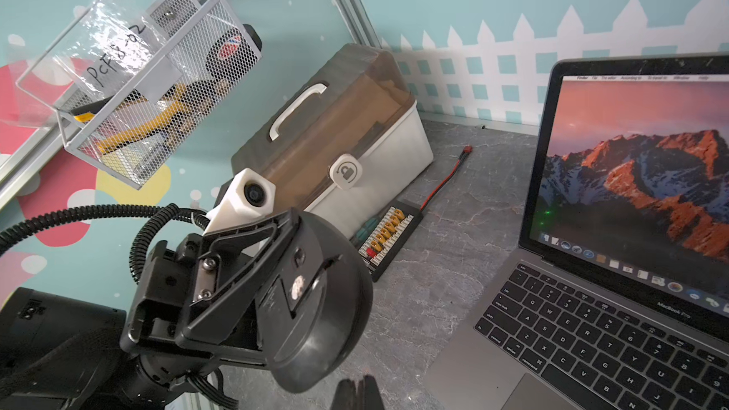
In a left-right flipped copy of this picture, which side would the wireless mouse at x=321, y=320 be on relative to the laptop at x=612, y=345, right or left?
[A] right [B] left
[A]
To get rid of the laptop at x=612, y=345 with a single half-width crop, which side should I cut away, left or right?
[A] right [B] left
[A]
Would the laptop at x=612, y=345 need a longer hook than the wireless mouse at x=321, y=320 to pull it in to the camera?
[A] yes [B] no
[A]
